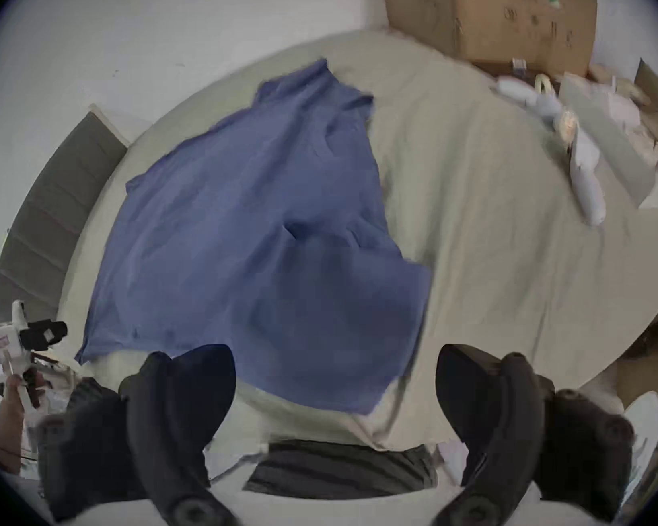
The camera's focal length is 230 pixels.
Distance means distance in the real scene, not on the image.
Input: Distance of point (506, 259) relative to point (455, 302)? No need to be exact.
Output: 0.07 meters
Input: Distance of point (210, 91) relative to point (288, 286)? No need to be exact.
Output: 0.93 meters
Input: Distance of point (262, 275) relative to point (395, 193)? No need to be exact.
Output: 0.16 meters
Input: What depth does the camera see point (288, 286) at? No need to be exact.
Output: 0.22 meters
Input: If I'm looking through this camera, how far away is point (210, 91)? No need to be exact.
Output: 0.65 meters
Input: For this image, determine the depth of point (506, 259). No need to be exact.
Output: 0.17 meters
